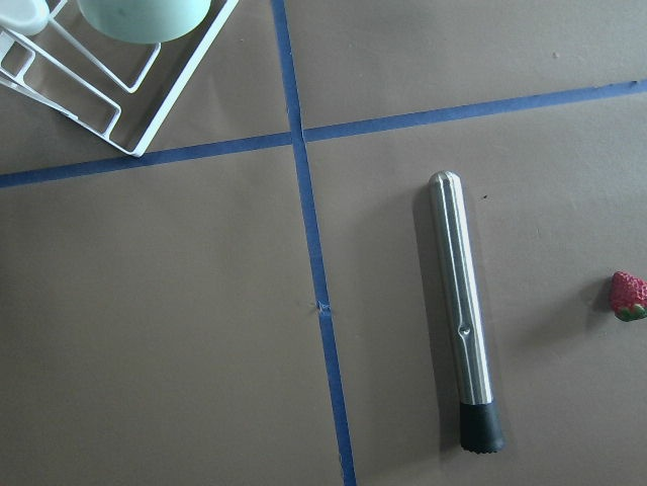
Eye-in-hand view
<question>Quick one: depth of pixel (463, 263)? [centimeters] Digits only.</question>
<answer>34.7</answer>
<question>Tell me how far into the scene pixel (359, 353) sits, measured from the camera. [centimeters] Digits only.</question>
<answer>36.3</answer>
<question>Camera-to-pixel (371, 104) range? [centimeters] Digits only.</question>
<answer>36.0</answer>
